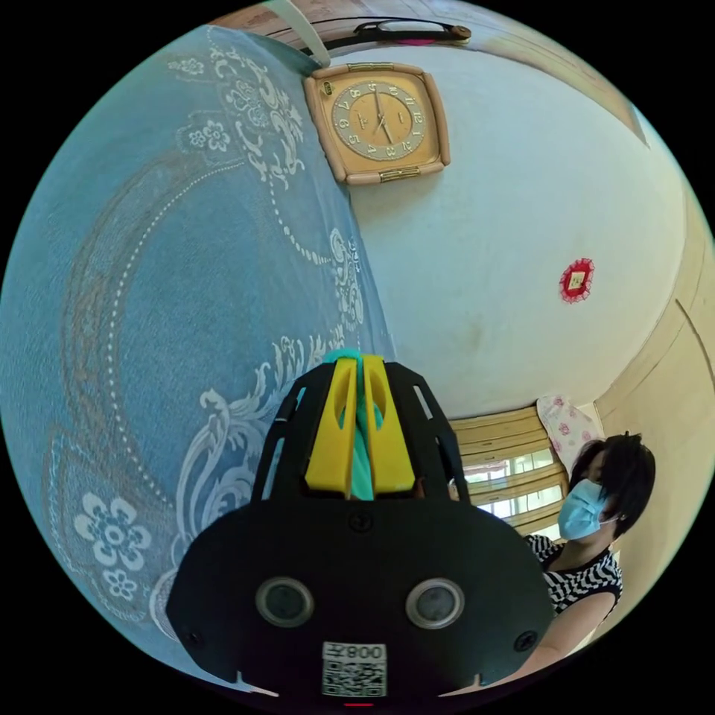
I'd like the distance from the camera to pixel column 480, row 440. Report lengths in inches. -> The camera is 71.8 in from pixel column 480, row 440.
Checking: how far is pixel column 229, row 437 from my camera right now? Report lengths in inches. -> It's roughly 4.9 in from the lens.
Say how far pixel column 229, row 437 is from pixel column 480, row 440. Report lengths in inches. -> That's roughly 89.3 in.
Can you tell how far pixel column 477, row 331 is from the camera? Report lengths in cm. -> I'd say 110.3 cm.
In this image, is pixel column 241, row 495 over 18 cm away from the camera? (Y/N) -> N
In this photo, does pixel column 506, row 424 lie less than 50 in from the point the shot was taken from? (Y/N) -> N
